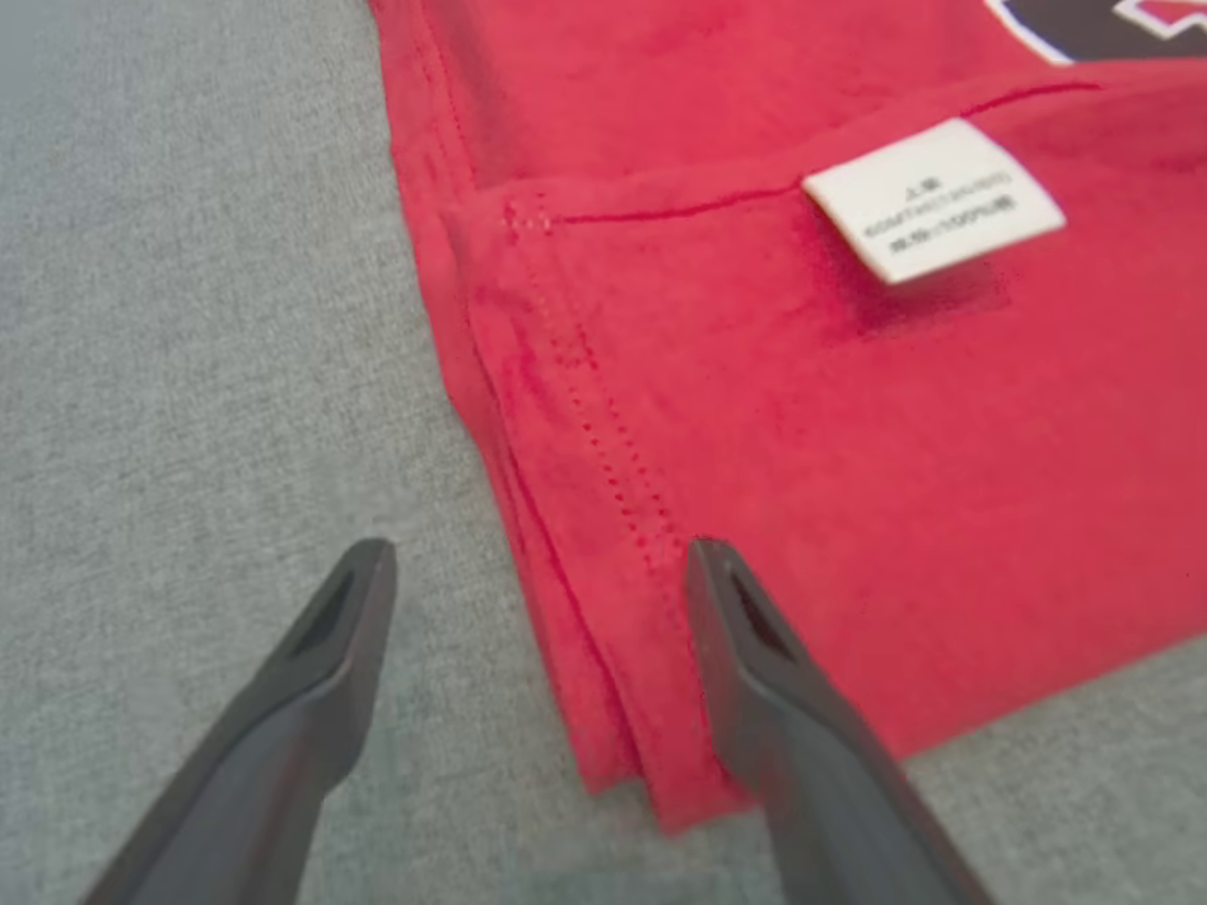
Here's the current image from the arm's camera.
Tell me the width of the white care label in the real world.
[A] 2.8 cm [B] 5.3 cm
A
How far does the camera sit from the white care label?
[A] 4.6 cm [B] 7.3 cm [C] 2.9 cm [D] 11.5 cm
D
